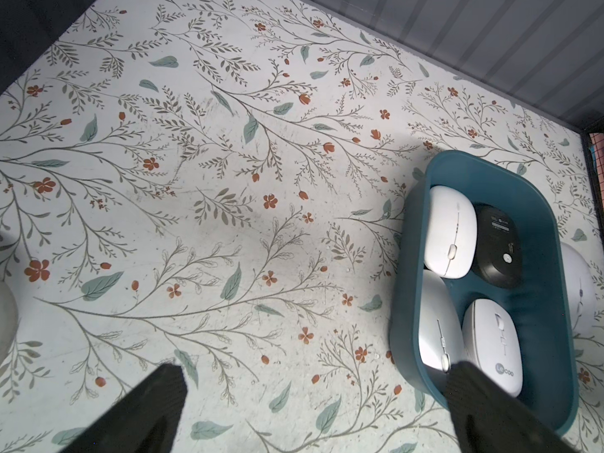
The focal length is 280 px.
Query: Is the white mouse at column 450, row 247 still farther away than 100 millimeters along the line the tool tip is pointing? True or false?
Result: true
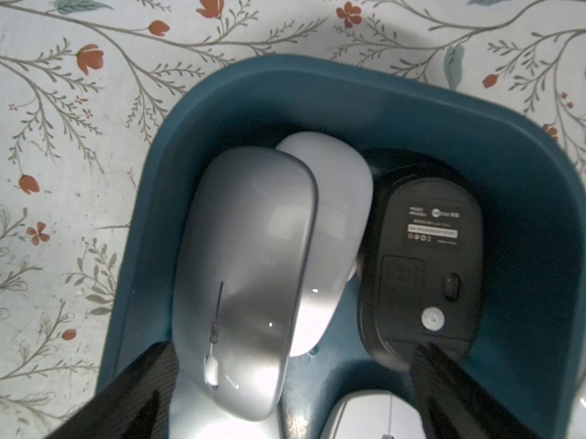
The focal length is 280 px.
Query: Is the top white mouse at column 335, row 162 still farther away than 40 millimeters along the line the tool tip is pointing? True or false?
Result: true
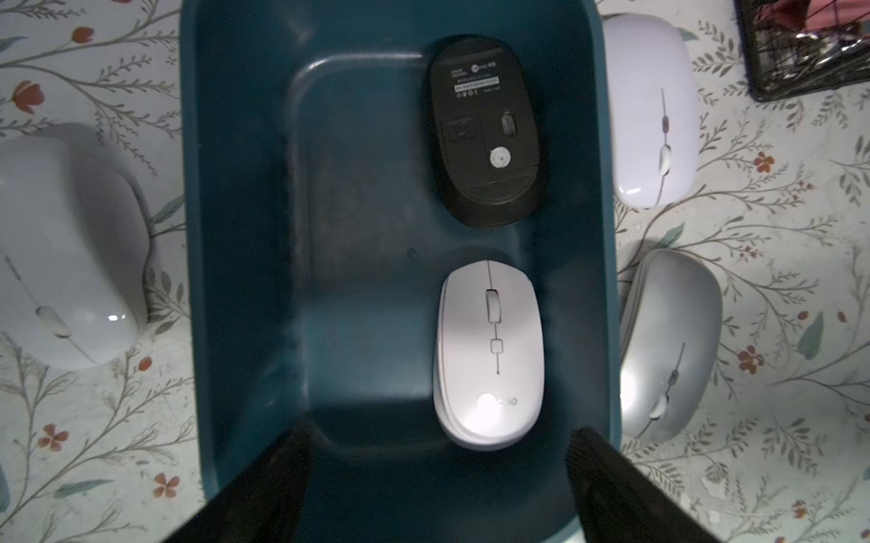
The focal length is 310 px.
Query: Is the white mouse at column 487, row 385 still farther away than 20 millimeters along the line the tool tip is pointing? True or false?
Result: true
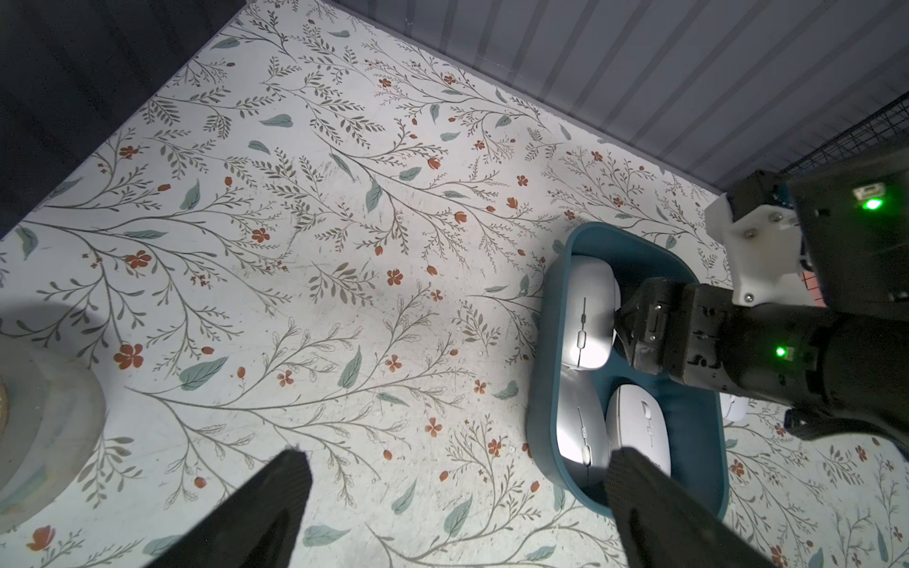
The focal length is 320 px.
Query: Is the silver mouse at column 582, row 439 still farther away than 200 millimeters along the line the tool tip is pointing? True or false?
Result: false
